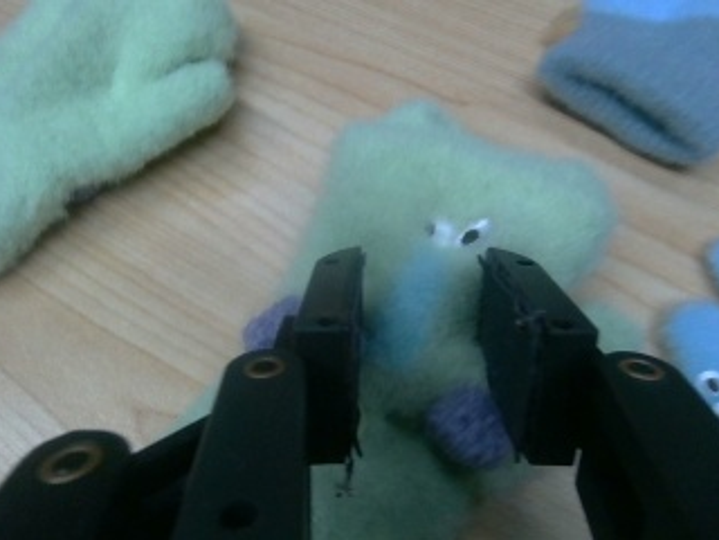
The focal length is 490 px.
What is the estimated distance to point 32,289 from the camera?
13.0 cm

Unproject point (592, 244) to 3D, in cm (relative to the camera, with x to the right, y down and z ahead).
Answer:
(4.6, -0.5, 9.4)

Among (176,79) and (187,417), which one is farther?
(176,79)

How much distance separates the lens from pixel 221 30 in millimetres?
148

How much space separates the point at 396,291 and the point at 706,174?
115 millimetres

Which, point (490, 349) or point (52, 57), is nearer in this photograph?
point (490, 349)

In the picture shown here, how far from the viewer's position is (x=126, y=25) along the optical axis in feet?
0.47

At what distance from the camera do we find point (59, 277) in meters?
0.13

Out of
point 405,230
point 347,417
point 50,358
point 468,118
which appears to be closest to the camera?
point 347,417

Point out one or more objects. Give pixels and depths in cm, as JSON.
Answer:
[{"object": "green mitten", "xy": [461, 214], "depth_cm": 9.4}]

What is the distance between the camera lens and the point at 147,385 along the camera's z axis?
11.7cm

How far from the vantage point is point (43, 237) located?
13.8 cm

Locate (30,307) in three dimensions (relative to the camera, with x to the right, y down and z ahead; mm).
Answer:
(-85, 10, 128)

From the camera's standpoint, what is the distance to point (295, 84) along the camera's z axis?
0.17 m

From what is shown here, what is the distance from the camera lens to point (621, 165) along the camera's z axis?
0.14 meters

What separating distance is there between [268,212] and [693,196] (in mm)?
123

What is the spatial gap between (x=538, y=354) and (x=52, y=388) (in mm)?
111

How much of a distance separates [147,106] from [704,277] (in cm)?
15.7
